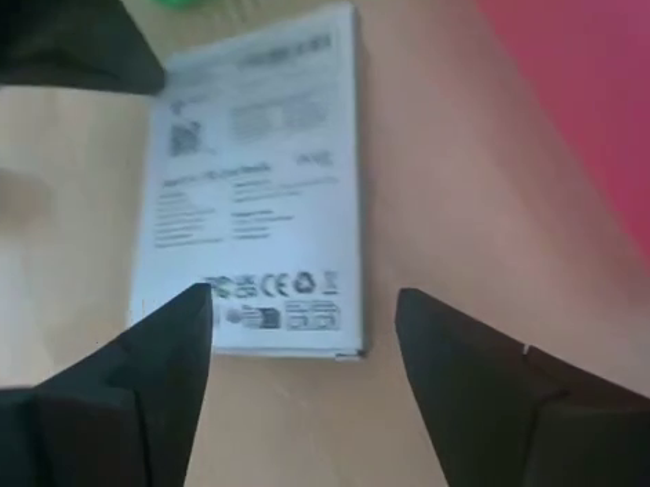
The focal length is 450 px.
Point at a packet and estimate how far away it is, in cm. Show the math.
Position in the image: (253, 170)
Edge pixels: (240, 36), (249, 355)
Apparent size = √((249 - 240)² + (355 - 36)²) = 319 px
Actual size ≈ 11.4 cm
Distance from the camera = focal length × actual size / apparent size = 450 × 11.4 / 319 = 16.1 cm
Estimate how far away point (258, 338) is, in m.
0.137
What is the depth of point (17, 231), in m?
0.206
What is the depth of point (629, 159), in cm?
12.6
